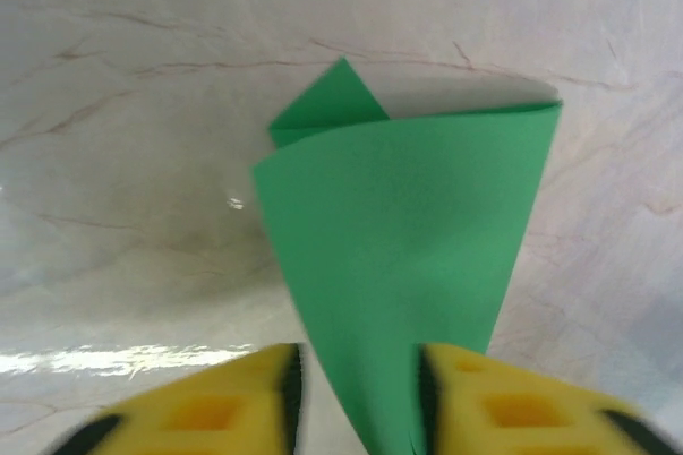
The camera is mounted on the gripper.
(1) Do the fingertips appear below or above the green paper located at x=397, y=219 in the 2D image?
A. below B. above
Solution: A. below
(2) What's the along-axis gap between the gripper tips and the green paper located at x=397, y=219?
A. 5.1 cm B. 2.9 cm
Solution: B. 2.9 cm
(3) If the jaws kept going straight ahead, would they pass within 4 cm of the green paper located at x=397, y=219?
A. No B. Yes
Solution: B. Yes
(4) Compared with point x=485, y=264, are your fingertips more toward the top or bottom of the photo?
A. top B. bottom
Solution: B. bottom
